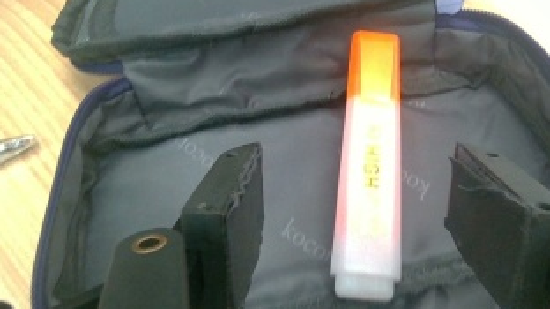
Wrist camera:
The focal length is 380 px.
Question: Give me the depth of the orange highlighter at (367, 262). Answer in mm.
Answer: 137 millimeters

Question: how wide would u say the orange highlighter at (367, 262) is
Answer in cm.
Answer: 2.3 centimeters

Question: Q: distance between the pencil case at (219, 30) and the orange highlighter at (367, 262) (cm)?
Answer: 12.3 centimeters

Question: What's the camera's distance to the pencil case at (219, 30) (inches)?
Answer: 7.0 inches

